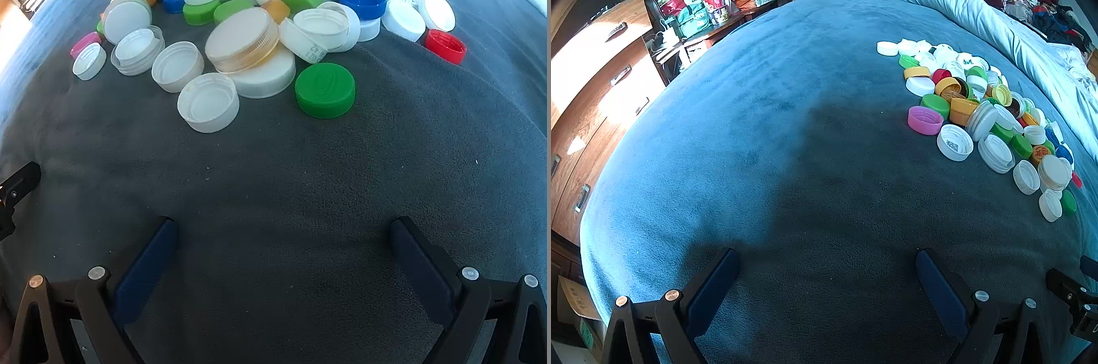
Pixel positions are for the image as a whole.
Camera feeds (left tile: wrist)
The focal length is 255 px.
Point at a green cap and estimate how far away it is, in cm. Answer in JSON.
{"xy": [323, 91], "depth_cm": 11.5}
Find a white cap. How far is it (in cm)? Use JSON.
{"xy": [208, 102], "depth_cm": 11.6}
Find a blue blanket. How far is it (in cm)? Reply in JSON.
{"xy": [287, 173], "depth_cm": 11.1}
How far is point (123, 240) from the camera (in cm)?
10.1
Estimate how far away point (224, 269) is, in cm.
9.6
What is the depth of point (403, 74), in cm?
13.0
